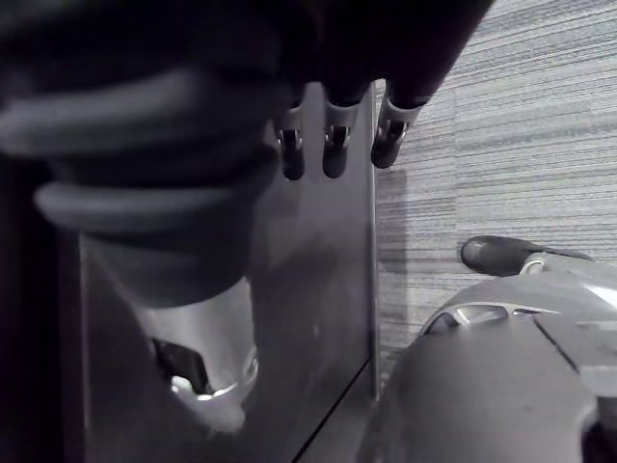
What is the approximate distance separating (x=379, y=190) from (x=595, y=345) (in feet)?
1.725

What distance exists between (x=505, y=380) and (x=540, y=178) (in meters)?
0.527

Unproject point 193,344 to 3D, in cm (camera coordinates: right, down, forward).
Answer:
(-2.4, 2.4, 6.6)

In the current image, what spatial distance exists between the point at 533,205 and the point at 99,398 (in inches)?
25.03

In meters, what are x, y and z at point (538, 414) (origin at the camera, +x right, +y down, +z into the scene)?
(0.087, 0.063, 0.104)

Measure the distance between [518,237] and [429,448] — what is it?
53.4cm

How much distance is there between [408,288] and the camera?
0.597m

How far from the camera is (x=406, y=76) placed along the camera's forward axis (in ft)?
0.253

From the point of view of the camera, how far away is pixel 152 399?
9.3 cm

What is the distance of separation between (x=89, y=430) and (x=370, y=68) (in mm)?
117

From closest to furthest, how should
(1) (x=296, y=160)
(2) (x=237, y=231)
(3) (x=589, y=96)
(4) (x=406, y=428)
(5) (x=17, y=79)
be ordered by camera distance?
(5) (x=17, y=79) < (2) (x=237, y=231) < (4) (x=406, y=428) < (1) (x=296, y=160) < (3) (x=589, y=96)

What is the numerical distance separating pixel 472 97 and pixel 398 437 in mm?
632

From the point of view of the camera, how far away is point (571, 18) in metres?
0.486

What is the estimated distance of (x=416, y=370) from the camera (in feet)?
0.489

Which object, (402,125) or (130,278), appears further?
(402,125)

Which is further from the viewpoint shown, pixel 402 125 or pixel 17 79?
pixel 402 125

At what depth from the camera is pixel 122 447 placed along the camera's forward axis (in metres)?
0.084

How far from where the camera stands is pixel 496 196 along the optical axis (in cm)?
53.1

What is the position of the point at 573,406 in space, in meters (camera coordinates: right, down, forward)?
(0.099, 0.060, 0.103)

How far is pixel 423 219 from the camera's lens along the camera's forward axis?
1.931 ft

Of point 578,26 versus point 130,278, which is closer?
point 130,278

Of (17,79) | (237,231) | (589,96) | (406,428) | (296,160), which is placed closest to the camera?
(17,79)

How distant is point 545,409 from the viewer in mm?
105
